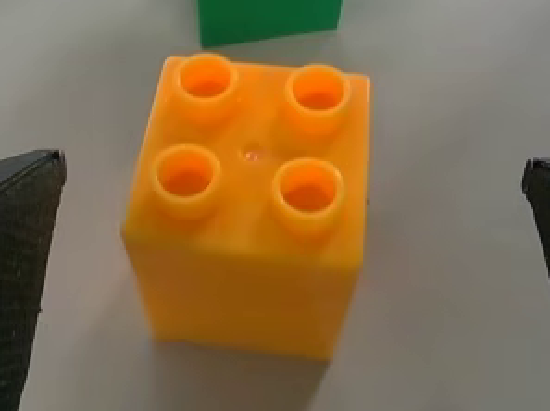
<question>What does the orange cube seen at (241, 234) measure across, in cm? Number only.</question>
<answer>3.3</answer>
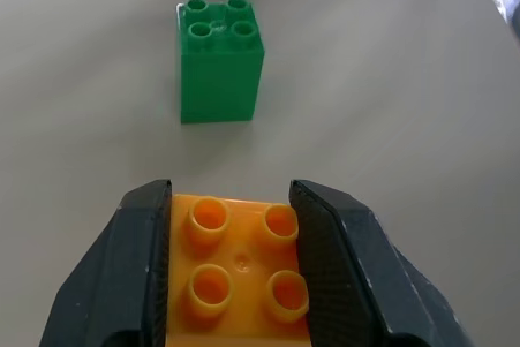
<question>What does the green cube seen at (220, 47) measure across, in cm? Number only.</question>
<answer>3.0</answer>
